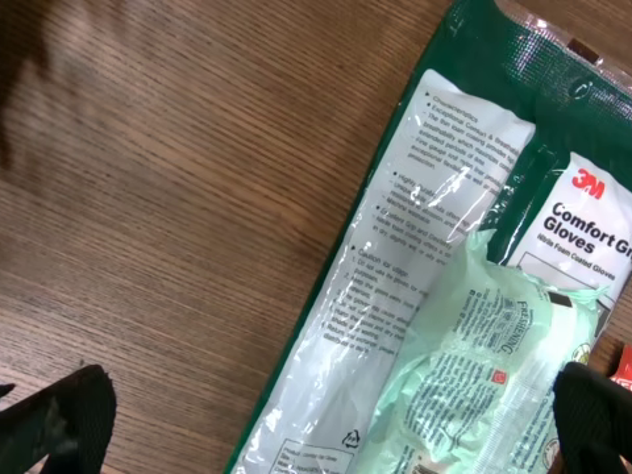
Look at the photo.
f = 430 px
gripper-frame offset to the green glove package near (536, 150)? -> Right 8.5 cm; up 2.6 cm; forward 10.7 cm
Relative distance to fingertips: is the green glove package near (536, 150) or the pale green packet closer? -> The pale green packet
